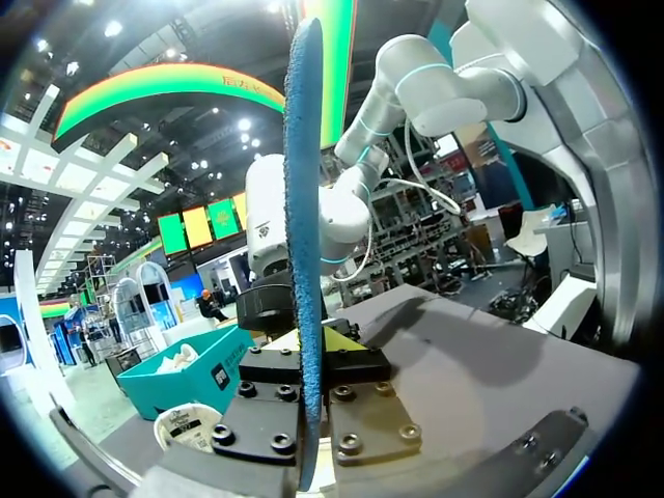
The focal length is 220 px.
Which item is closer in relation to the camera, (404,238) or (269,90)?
(404,238)

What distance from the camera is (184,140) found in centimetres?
447.2

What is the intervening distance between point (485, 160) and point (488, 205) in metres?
1.797

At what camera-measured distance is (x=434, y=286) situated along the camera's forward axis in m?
2.371

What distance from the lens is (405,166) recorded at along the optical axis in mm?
2324

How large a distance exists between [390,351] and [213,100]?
4.856 meters

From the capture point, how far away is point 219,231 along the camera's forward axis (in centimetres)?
658.4

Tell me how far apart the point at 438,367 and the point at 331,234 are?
0.966ft

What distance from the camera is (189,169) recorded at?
5530 millimetres

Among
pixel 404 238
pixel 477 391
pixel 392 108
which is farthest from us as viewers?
pixel 404 238

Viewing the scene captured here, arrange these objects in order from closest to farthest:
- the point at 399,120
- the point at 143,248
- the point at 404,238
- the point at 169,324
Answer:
the point at 399,120
the point at 404,238
the point at 169,324
the point at 143,248

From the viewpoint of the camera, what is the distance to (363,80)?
4.691 metres

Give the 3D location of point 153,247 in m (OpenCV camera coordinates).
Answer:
(-6.116, -0.030, 6.118)

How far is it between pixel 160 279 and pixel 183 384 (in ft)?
20.501

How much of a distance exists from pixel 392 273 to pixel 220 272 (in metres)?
5.764

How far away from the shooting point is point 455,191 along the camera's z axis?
2294 millimetres

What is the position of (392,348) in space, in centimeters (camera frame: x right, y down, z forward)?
(15.4, 22.4, 44.1)

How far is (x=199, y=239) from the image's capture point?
6403mm

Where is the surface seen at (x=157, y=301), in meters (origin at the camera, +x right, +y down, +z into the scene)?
(-4.468, 1.422, 4.512)

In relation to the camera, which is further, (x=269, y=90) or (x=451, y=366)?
(x=269, y=90)

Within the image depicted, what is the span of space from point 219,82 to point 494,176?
6.493 m

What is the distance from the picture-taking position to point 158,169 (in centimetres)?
426.2

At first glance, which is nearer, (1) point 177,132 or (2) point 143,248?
(1) point 177,132
